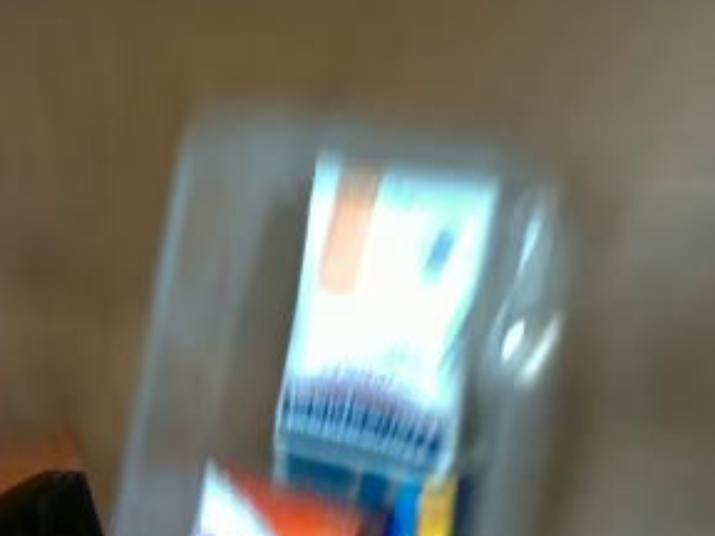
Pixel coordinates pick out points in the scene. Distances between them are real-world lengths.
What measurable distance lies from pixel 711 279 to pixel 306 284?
15.6 centimetres

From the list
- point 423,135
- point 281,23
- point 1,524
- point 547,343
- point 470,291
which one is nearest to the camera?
point 1,524

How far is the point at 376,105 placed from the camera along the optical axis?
0.351 m

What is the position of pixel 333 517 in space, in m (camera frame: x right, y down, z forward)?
(-0.007, 0.092, 0.309)

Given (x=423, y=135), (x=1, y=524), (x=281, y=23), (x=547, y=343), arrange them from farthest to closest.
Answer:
(x=281, y=23), (x=423, y=135), (x=547, y=343), (x=1, y=524)

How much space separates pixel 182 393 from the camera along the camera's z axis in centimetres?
39.7

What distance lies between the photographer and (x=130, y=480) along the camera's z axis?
41.0 centimetres

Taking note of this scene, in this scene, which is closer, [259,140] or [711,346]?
[711,346]

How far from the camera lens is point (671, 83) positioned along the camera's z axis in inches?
11.65

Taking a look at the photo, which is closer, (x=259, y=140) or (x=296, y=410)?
(x=296, y=410)

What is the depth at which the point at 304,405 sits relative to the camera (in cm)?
32.0

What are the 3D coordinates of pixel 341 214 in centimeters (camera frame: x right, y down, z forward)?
(-0.5, -2.1, 31.5)

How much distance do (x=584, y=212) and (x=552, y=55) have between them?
0.214 feet

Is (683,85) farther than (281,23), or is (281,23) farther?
(281,23)

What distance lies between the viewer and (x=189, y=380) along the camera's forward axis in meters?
0.395

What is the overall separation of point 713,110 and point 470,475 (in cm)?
16.8

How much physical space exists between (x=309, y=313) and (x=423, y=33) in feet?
0.423

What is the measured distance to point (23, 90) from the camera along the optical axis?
43.9cm

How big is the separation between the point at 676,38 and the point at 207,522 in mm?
262

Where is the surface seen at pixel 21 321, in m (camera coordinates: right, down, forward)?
(-0.170, 0.026, 0.440)

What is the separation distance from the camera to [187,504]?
1.300 ft

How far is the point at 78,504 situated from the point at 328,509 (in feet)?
0.719

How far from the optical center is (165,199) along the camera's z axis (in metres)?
0.400
